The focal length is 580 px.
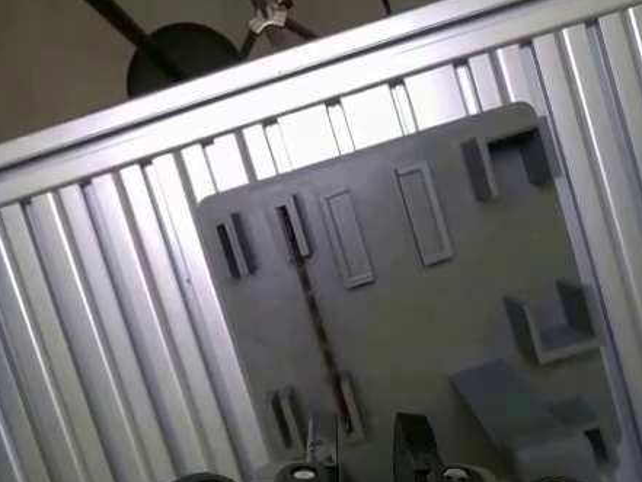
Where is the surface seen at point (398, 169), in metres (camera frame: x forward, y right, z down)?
(0.331, 0.044, -0.041)

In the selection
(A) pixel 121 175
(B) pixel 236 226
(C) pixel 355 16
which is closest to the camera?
(B) pixel 236 226

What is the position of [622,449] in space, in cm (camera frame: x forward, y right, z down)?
(34.8, 18.6, 12.8)

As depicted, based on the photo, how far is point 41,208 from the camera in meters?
0.353

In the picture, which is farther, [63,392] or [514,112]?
[63,392]

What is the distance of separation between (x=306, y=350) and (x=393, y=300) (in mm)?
60

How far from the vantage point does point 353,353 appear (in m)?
0.344

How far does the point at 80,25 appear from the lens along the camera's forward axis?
3.725 feet

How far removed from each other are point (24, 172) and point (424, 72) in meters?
0.252

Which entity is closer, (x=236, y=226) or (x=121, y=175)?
(x=236, y=226)

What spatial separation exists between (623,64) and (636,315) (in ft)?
0.488

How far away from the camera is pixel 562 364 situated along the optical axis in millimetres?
340

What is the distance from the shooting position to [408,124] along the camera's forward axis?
344 mm

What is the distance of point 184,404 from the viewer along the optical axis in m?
0.356

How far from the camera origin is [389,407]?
0.345 meters

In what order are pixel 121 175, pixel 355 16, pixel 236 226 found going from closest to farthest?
pixel 236 226 < pixel 121 175 < pixel 355 16

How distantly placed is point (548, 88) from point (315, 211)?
0.155 m

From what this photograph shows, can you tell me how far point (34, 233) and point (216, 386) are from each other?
5.84 inches

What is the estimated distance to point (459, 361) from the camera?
13.45 inches

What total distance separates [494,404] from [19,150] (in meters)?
0.308

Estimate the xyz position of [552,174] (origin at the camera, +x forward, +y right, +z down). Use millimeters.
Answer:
(301, 121, -35)

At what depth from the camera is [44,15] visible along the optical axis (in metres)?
1.137
